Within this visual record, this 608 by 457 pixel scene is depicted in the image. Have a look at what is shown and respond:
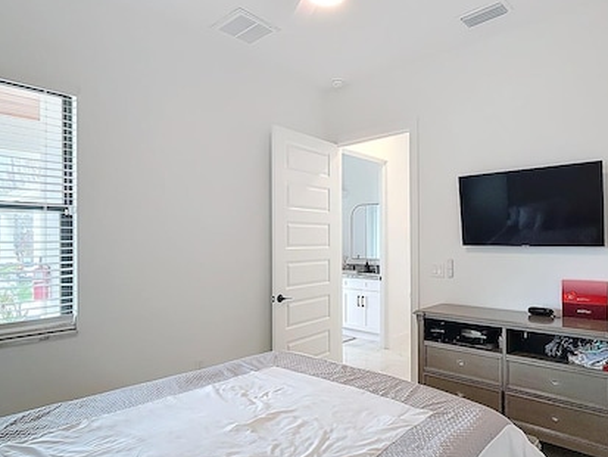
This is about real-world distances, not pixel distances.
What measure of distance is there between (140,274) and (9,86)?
4.10 feet

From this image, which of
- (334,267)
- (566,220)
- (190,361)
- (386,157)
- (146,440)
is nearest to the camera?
(146,440)

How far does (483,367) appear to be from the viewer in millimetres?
2567

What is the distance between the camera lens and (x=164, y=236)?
9.60ft

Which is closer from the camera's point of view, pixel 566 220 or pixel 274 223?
pixel 566 220

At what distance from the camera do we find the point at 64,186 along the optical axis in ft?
8.44

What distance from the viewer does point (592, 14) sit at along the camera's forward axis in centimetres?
254

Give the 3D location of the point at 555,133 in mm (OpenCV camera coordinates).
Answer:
(1725, -646, 2692)

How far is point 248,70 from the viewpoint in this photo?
344 centimetres

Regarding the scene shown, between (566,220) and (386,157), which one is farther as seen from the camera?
(386,157)

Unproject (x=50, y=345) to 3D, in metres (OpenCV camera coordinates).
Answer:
(-1.40, 0.66, 2.45)

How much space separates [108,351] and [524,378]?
2.56 metres

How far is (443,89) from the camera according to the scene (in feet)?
10.7

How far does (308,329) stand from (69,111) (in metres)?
2.37

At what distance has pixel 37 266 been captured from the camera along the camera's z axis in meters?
2.46

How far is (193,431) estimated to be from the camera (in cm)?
147

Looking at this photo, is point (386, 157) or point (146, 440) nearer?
point (146, 440)

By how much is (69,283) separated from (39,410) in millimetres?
1006

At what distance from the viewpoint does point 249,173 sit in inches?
135

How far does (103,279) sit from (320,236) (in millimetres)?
1832

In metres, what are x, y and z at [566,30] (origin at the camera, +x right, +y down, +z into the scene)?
(1.76, -1.32, 2.65)

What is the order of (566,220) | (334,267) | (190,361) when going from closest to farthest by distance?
(566,220), (190,361), (334,267)

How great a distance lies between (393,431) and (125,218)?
2112 millimetres
